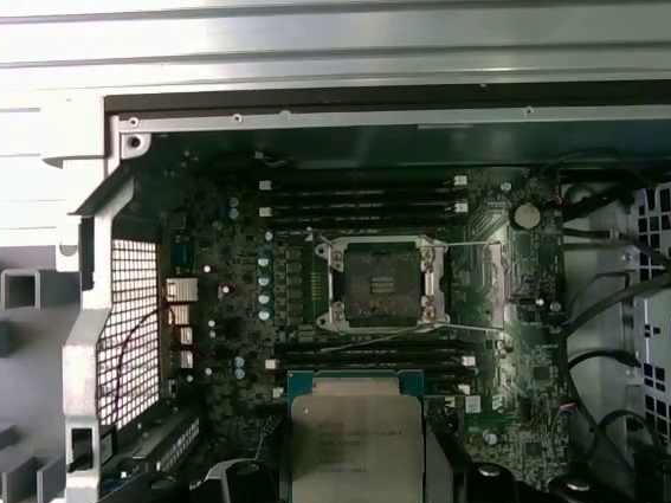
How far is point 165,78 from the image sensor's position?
0.391 metres

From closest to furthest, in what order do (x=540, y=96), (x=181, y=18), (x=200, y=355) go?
(x=540, y=96) < (x=200, y=355) < (x=181, y=18)

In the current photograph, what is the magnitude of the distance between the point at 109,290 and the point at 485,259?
0.269 m

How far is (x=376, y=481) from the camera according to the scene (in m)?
0.151

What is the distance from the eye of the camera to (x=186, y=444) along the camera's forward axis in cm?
32.3

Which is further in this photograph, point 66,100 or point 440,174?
point 440,174

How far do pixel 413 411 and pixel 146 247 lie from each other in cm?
23.1

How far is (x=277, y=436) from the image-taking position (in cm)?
13.9

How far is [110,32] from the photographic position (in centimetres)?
39.3

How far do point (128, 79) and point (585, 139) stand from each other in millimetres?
352

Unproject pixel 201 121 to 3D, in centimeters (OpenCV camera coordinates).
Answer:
(-6.4, -6.2, 22.2)

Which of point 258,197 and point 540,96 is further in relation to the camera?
point 258,197

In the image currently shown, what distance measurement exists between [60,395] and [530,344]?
383 mm

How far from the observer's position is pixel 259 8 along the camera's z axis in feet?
1.296

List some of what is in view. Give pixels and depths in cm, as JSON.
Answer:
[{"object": "black square socket", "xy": [382, 287], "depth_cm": 36.7}, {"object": "cpu", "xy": [355, 450], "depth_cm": 15.2}]

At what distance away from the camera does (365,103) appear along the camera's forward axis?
22.1 cm

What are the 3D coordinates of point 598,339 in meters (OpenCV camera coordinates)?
(0.214, 0.071, 0.381)

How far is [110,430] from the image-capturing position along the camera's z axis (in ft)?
0.770
